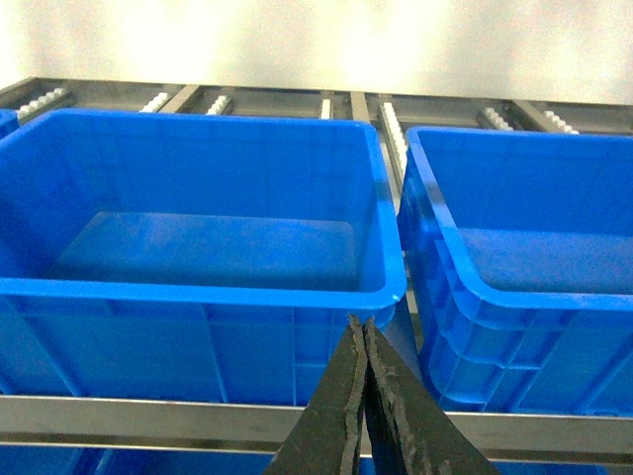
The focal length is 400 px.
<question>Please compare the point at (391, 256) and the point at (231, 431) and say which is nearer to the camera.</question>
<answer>The point at (391, 256).</answer>
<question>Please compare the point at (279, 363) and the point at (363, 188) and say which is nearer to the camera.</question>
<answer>The point at (279, 363).</answer>
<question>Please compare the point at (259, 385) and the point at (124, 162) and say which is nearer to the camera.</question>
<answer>The point at (259, 385).</answer>
